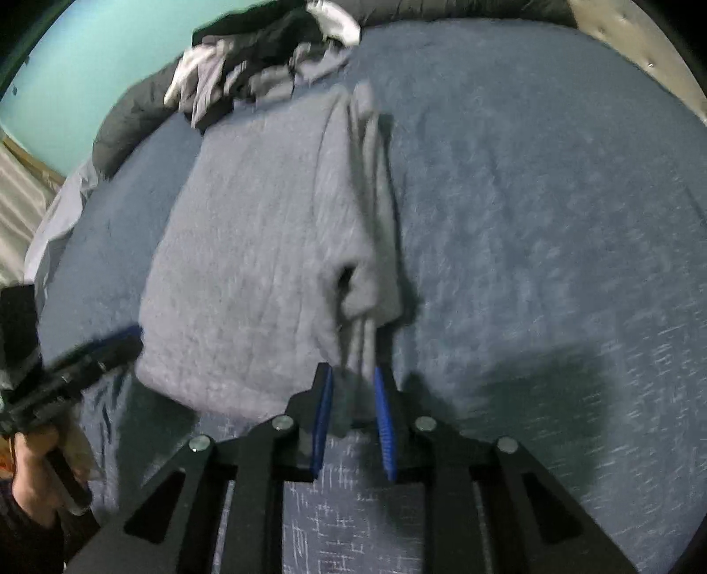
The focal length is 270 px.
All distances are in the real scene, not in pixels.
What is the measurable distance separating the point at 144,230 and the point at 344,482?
16.48 inches

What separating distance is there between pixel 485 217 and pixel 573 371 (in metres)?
0.11

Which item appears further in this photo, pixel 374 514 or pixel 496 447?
pixel 374 514

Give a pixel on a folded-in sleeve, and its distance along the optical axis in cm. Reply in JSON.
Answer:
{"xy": [371, 212], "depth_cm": 16.5}

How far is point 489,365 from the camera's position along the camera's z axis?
0.13 metres

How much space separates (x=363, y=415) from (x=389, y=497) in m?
0.05

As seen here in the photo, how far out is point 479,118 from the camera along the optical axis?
0.20 meters

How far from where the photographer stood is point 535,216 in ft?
0.48

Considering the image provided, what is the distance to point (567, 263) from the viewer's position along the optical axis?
0.421ft

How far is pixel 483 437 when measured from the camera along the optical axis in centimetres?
11.2

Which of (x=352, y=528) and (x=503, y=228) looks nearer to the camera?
(x=352, y=528)

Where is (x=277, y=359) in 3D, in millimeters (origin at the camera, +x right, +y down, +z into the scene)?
(-41, 31, 142)

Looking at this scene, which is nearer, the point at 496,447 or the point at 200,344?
the point at 496,447

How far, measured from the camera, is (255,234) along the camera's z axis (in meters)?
0.19

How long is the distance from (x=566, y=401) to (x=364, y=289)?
126 millimetres

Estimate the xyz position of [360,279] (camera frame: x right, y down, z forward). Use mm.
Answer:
(4, -12, 137)

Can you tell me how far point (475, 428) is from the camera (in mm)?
115

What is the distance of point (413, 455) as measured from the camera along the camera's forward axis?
6.6cm
